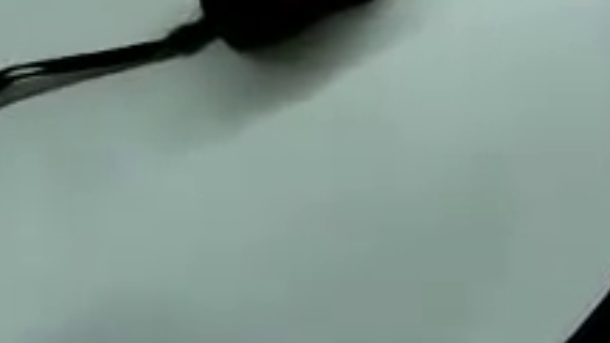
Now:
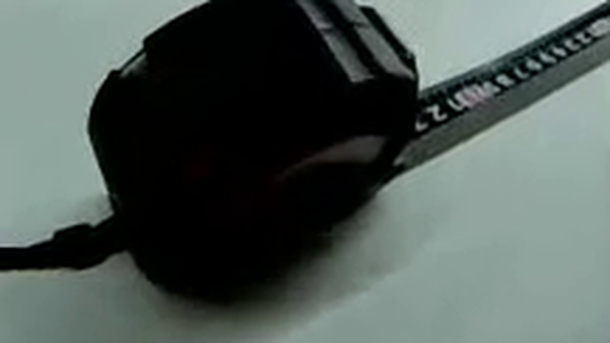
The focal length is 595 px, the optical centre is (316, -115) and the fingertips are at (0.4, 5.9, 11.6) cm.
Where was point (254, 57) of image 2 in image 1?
out of view
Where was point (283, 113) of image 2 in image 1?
out of view
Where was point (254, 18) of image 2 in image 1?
out of view
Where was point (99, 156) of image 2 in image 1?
out of view
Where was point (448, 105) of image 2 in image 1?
out of view
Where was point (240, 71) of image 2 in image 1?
out of view
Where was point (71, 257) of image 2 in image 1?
[183, 46]
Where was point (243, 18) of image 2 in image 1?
out of view
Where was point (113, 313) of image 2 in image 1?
[218, 81]
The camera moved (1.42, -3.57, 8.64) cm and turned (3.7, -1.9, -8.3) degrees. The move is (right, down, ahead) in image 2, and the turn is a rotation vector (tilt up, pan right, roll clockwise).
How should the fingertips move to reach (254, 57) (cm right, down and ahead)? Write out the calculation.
In image 1: out of view, so can't triangulate
Depth ≈ 12.3 cm
Right of the camera = (x − centre x) × depth / focal length = (254 − 316) × 12.3 / 595 = -1.3 cm
Down from the camera = (y − centre y) × depth / focal length = (57 − (-115)) × 12.3 / 595 = 3.6 cm
Offset = (right, down, depth) − fingertips = (-1.3, 3.6, 12.3) − (0.4, 5.9, 11.6) = (-1.7, -2.3, 0.7) cm
Between the fingers? no
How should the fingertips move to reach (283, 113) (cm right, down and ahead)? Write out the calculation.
In image 1: out of view, so can't triangulate
Depth ≈ 11.6 cm
Right of the camera ≈ -0.7 cm
Down from the camera ≈ 4.7 cm
Offset = (right, down, depth) − fingertips = (-0.7, 4.7, 11.6) − (0.4, 5.9, 11.6) = (-1.1, -1.2, 0.0) cm
Between the fingers? maybe
